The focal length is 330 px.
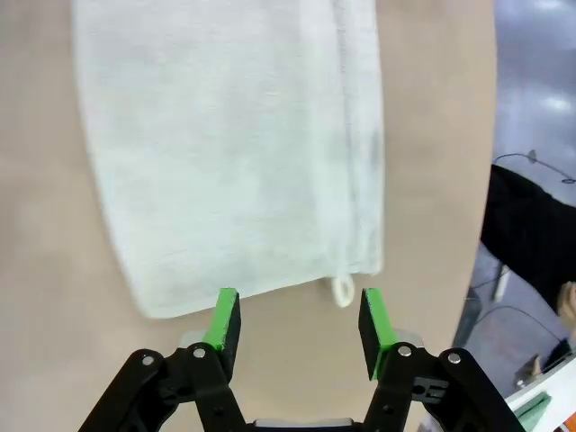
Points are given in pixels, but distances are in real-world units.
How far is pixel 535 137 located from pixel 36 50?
74.56 inches

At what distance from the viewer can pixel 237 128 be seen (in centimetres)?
19.2

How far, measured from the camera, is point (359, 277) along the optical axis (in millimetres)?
252

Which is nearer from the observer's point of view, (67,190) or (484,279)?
(67,190)

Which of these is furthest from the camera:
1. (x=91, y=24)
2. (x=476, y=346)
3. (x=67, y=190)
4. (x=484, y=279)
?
(x=476, y=346)

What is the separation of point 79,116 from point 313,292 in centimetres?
20.7

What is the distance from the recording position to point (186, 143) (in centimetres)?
18.8

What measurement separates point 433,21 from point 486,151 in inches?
4.62

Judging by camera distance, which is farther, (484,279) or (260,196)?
(484,279)

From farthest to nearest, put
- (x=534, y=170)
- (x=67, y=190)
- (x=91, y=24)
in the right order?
(x=534, y=170)
(x=67, y=190)
(x=91, y=24)

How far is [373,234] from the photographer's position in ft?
0.785

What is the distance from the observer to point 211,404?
80 mm

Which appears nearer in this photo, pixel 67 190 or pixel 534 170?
pixel 67 190

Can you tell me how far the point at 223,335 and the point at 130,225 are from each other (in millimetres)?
121

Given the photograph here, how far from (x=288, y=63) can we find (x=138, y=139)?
0.337ft

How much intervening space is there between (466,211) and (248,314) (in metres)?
0.201

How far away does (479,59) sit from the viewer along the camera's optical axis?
0.208 metres

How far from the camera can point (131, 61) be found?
0.162m

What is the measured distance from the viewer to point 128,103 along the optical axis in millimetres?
171

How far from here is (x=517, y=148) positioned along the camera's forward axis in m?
1.308

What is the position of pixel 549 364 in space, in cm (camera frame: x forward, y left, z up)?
(235.4, -267.9, -145.8)

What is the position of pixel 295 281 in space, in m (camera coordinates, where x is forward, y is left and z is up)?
(0.239, -0.005, -0.043)

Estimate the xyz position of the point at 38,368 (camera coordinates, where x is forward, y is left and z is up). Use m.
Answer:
(0.220, 0.237, -0.137)
